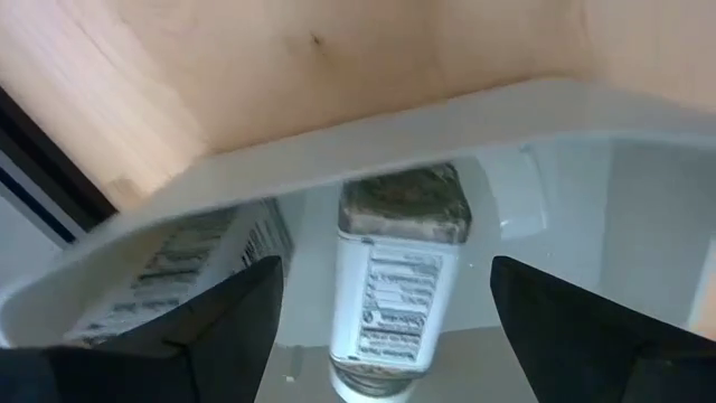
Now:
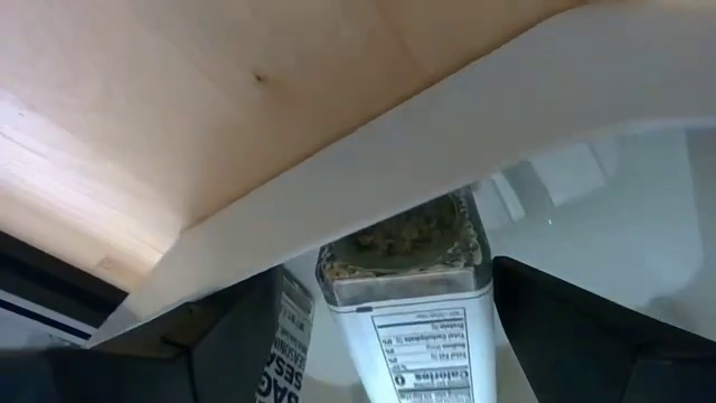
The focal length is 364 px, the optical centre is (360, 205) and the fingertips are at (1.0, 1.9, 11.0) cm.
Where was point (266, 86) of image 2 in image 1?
[320, 51]
